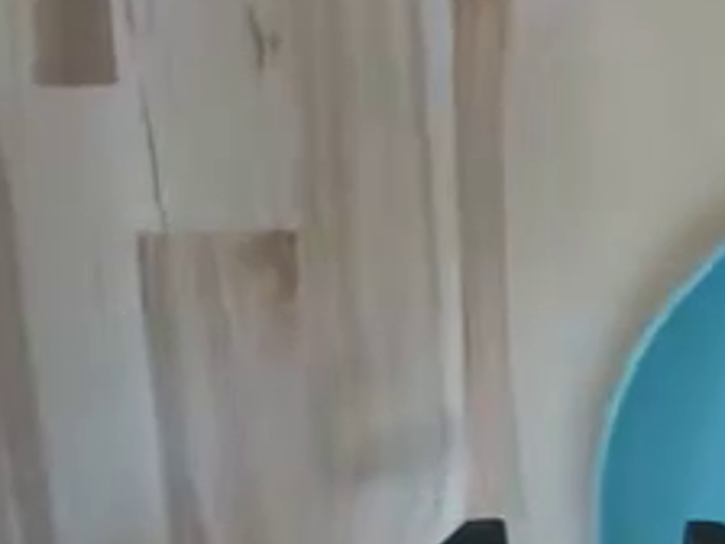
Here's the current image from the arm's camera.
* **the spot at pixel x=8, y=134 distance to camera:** 30 centimetres.
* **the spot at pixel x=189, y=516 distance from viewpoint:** 31 centimetres.
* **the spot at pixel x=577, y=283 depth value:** 29 centimetres.
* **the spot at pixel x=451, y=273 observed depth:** 29 centimetres.
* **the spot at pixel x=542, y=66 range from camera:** 28 centimetres.
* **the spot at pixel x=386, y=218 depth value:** 29 centimetres.
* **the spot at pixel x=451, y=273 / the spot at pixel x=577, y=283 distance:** 4 centimetres.
